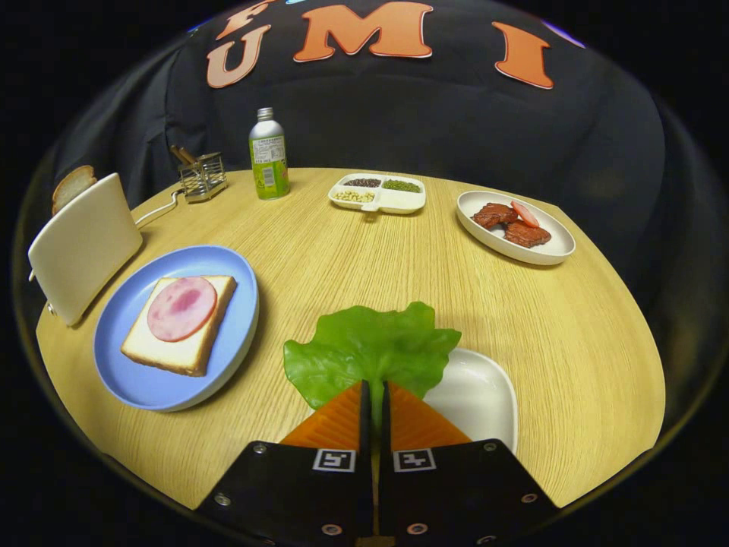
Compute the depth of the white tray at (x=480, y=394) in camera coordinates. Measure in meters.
0.146
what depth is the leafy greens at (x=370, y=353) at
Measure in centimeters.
14.7
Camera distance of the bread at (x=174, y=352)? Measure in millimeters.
142
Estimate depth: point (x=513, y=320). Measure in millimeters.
209
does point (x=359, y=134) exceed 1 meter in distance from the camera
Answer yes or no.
no
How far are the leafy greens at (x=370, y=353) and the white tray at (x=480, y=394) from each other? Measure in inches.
3.6
